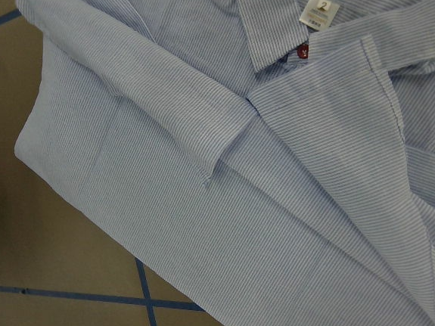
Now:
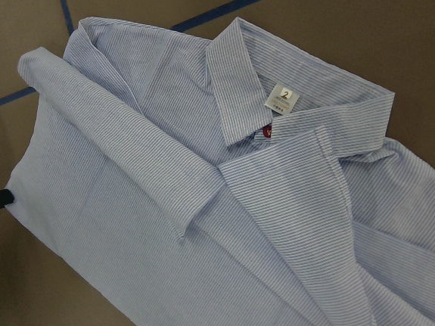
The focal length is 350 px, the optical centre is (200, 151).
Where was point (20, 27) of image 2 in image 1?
out of view
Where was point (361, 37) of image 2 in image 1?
out of view
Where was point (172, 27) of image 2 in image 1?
out of view
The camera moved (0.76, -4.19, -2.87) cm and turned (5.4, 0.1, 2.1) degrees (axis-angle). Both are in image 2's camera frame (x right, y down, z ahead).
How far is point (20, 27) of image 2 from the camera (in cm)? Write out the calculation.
Match in image 1: out of view, so can't triangulate
Depth ≈ 47.9 cm
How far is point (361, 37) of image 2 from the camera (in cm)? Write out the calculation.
Match in image 1: out of view, so can't triangulate
Depth ≈ 30.8 cm
